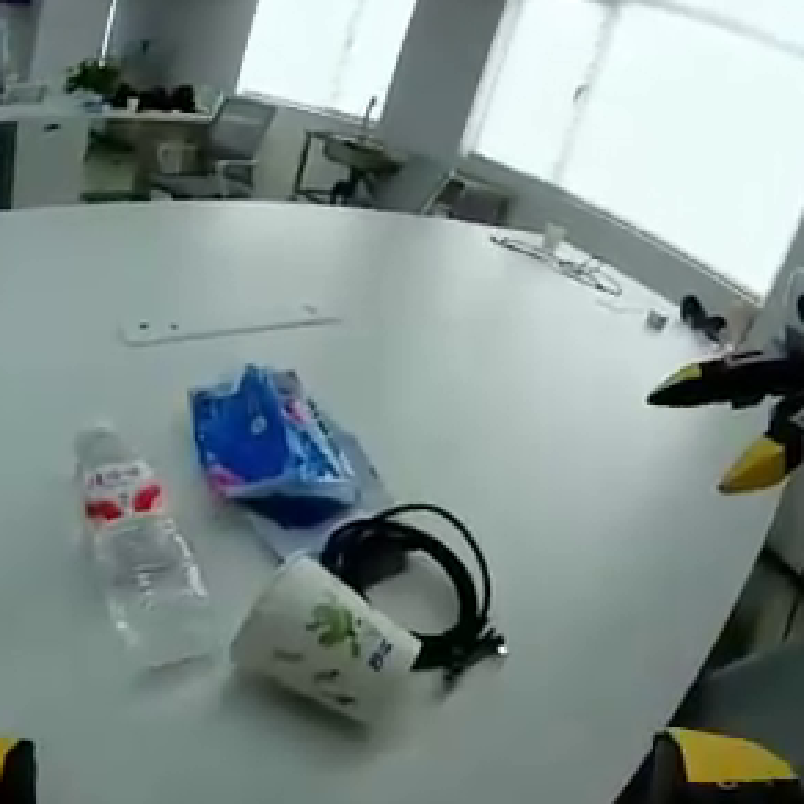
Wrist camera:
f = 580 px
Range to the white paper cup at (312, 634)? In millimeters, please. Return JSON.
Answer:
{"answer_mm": 272}
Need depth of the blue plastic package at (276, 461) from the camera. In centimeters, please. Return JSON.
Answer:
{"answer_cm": 40.3}
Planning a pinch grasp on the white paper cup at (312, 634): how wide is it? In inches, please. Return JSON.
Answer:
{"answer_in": 2.2}
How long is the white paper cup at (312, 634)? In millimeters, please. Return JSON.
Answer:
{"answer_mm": 82}
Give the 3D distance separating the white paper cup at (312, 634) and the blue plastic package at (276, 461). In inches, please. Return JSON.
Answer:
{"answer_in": 6.4}
